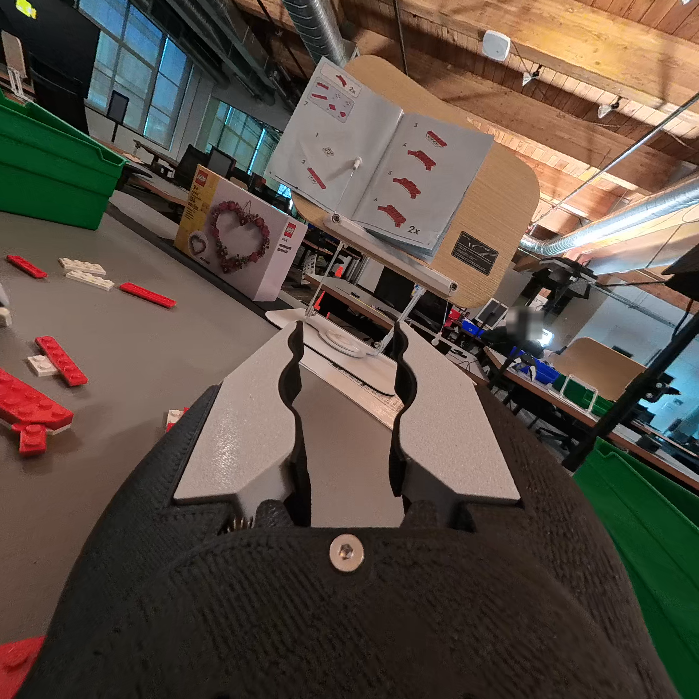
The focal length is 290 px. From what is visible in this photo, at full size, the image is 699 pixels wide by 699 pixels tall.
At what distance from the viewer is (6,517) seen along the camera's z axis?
0.111 metres

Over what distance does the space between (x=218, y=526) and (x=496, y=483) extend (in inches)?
2.32

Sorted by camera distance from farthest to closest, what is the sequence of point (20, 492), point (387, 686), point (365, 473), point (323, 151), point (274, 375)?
1. point (323, 151)
2. point (365, 473)
3. point (20, 492)
4. point (274, 375)
5. point (387, 686)

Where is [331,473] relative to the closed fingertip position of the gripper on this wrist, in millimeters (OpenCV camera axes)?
(-13, 105, 64)

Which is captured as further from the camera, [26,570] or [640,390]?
[640,390]

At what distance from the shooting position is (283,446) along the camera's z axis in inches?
2.90

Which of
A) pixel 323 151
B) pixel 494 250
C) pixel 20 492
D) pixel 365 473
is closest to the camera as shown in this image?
pixel 20 492

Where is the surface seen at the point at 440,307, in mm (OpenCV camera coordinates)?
(1080, -493, 3472)

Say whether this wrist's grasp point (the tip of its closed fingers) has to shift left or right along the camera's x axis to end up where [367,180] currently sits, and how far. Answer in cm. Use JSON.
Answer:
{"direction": "right", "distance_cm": 2.5}

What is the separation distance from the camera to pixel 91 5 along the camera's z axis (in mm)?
4744

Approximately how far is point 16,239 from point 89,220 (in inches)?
4.80

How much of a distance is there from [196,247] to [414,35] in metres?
4.901

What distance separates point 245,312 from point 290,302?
6.46 inches

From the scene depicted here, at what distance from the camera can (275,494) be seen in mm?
70

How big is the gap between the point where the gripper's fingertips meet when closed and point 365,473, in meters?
0.141

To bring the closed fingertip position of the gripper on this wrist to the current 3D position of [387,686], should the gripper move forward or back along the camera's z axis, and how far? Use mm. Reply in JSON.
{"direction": "back", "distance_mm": 116}

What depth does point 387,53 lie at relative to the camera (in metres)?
3.814

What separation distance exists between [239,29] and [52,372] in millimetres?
6796

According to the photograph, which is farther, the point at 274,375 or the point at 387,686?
the point at 274,375

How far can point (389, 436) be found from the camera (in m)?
0.308

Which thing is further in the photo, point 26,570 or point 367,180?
point 367,180

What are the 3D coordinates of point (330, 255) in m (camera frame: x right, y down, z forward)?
(-0.302, -1.510, 4.724)

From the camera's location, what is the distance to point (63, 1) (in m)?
3.747

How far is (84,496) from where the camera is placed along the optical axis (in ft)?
0.425

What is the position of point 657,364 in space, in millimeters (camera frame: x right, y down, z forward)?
(480, 23, 457)

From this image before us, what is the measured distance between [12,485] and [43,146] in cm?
37.5

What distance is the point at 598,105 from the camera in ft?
10.378
